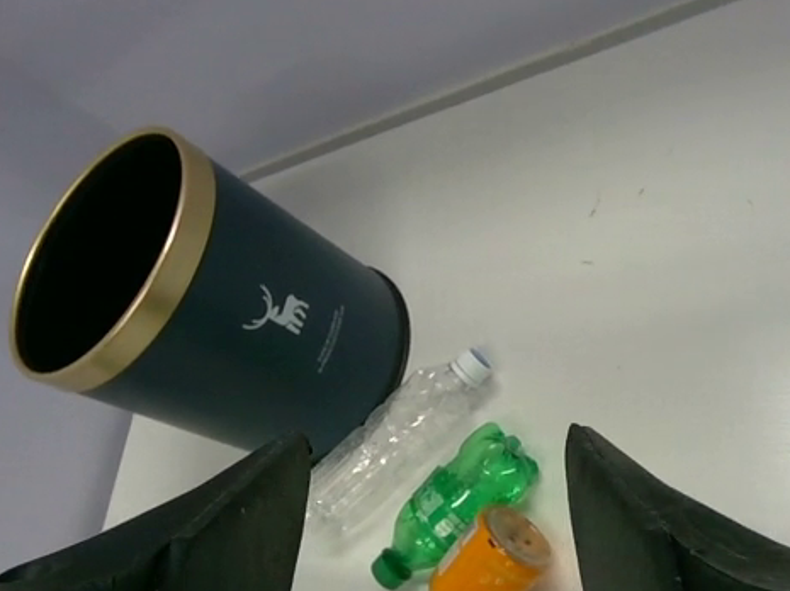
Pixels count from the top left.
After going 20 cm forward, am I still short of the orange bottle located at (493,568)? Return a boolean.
false
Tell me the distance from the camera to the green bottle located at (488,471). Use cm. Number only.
50.6
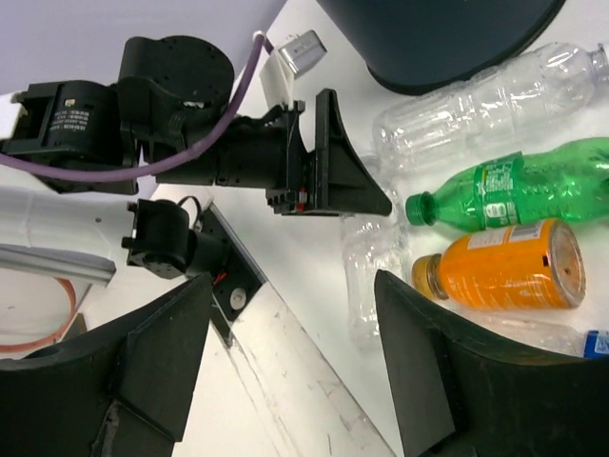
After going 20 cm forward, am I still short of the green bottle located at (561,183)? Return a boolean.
false
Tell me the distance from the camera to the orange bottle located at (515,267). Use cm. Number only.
24.8
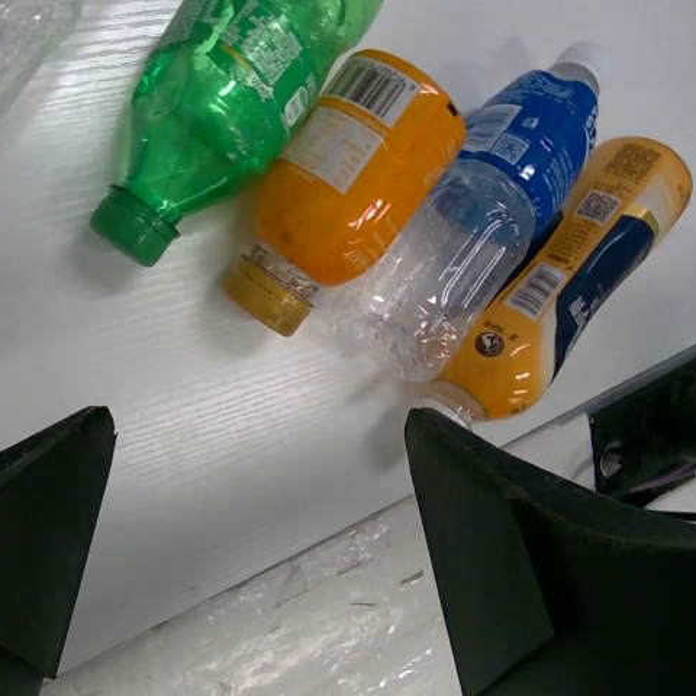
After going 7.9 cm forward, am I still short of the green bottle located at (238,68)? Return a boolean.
true
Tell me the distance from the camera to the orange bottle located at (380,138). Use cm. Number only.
21.9
